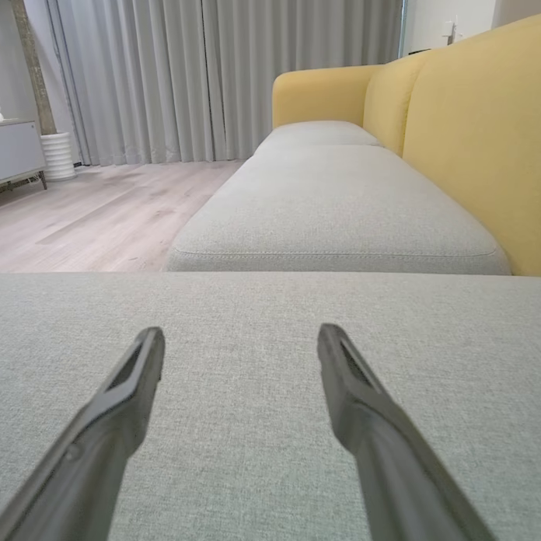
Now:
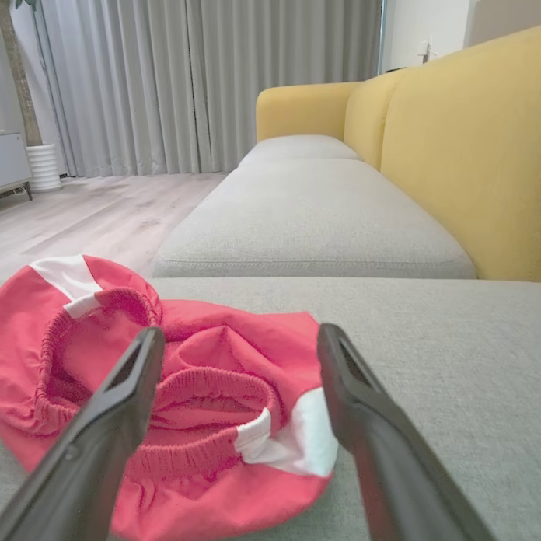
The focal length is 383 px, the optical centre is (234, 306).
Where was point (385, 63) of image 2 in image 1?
[406, 46]
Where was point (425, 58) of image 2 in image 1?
[450, 39]
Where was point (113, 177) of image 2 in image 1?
[127, 166]
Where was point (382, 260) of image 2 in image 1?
[410, 253]
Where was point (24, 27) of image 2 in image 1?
[37, 14]
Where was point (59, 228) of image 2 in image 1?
[73, 217]
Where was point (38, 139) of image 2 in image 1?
[52, 128]
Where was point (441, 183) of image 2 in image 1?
[472, 171]
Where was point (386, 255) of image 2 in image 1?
[415, 248]
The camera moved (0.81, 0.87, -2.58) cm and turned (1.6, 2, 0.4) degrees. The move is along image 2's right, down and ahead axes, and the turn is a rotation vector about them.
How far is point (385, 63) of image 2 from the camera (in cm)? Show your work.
Match in image 1: (406, 46)
Lens distortion: too large to triangulate
Depth by eye ≈ 280.6 cm
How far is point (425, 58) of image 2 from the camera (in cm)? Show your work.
Match in image 1: (450, 39)
Lens distortion: too large to triangulate
Depth by eye ≈ 189.9 cm
